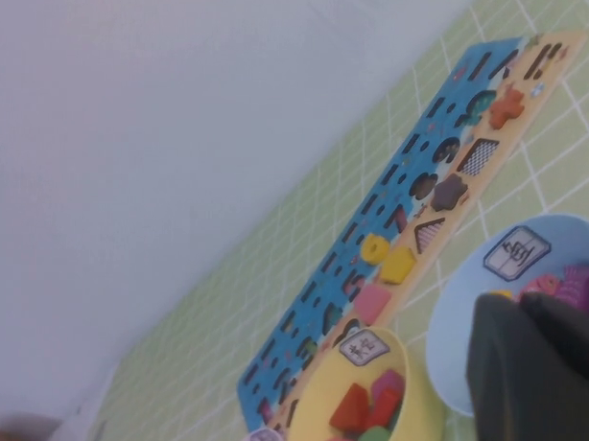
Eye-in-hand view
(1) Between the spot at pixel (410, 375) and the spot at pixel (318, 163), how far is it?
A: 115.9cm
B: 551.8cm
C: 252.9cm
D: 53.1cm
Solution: D
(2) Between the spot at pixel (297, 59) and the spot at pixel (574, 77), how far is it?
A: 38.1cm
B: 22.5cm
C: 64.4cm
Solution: A
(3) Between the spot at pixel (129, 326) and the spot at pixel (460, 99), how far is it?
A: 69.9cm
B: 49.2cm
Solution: A
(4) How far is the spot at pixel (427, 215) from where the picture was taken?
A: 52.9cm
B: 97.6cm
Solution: A
